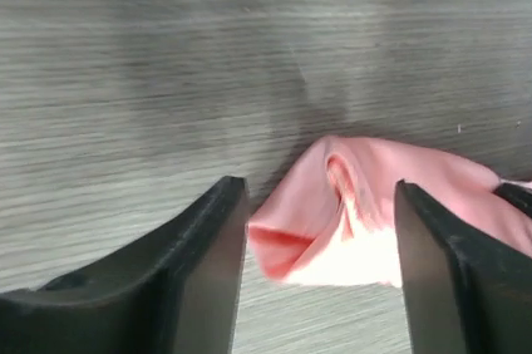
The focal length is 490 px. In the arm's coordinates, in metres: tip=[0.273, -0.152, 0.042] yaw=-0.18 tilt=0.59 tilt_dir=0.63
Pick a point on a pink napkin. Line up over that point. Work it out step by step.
Pink napkin: pixel (323, 231)
Going straight down, the gripper lands at: (284, 147)
Error right in the image ~ 0.005 m
Error up in the image ~ -0.024 m
Image right, in the arm's axes = (cos(yaw), sin(yaw)) = (cos(-0.18), sin(-0.18)) = (0.984, -0.179)
Image up, in the arm's axes = (-sin(yaw), cos(yaw)) = (0.179, 0.984)
Move = error right * image right + error up * image up = 0.005 * (0.984, -0.179) + (-0.024) * (0.179, 0.984) = (0.001, -0.025) m
Goal = tip + move = (0.273, -0.152) + (0.001, -0.025) = (0.274, -0.177) m
Length of the move = sqrt(0.001**2 + (-0.025)**2) = 0.025 m
Lined up to begin with (within 0.02 m)? 0.025 >= 0.02, so no
